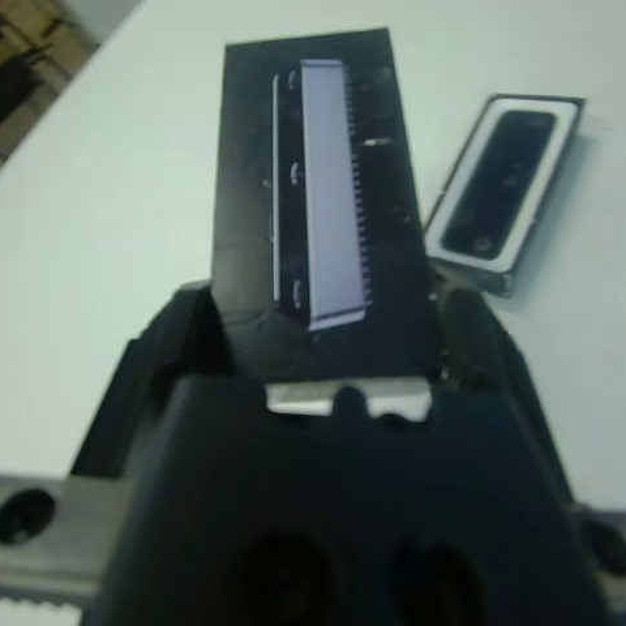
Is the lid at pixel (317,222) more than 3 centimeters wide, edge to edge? yes
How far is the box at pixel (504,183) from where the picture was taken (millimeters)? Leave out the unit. 189
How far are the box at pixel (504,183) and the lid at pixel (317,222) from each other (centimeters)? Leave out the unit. 13.2
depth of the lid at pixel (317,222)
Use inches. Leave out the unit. 4.0
